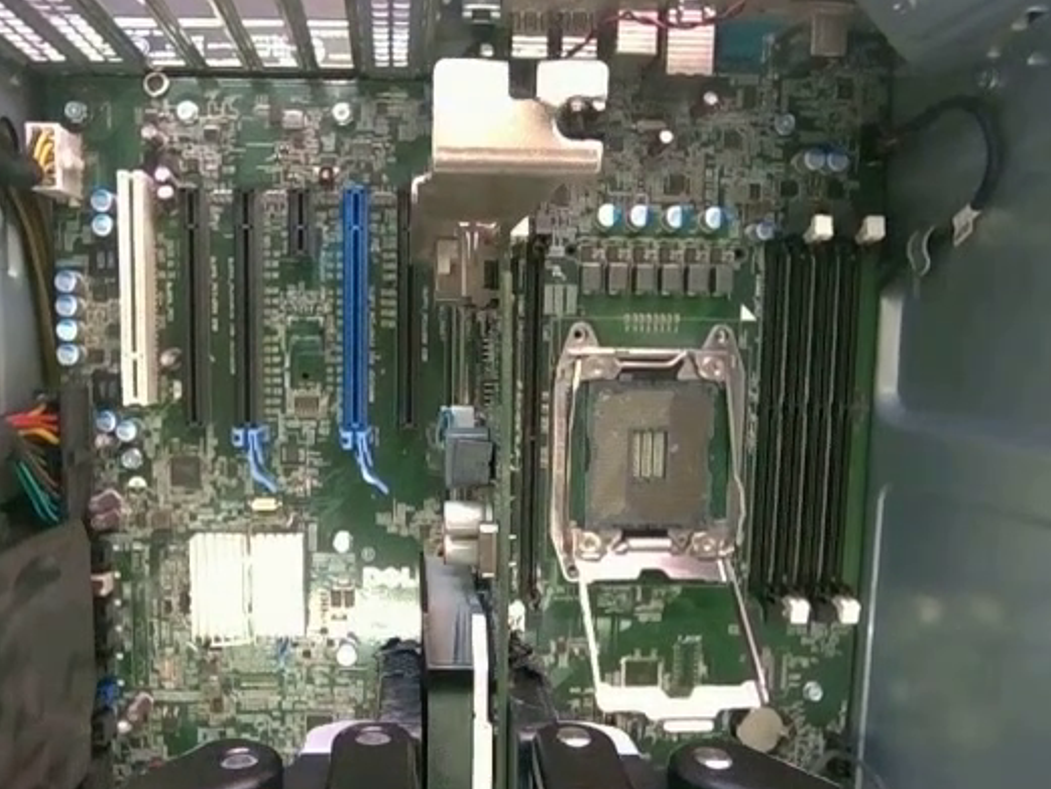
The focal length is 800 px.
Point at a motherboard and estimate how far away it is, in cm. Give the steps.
Position in the image: (283, 364)
Opposite edges: (98, 407), (868, 396)
Apparent size = √((868 − 98)² + (407 − 396)²) = 770 px
Physical size ≈ 30.3 cm
Distance from the camera = focal length × physical size ÷ apparent size = 800 × 30.3 ÷ 770 = 31.5 cm
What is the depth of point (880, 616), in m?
0.312
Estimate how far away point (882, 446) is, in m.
0.311
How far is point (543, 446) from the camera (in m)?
0.312
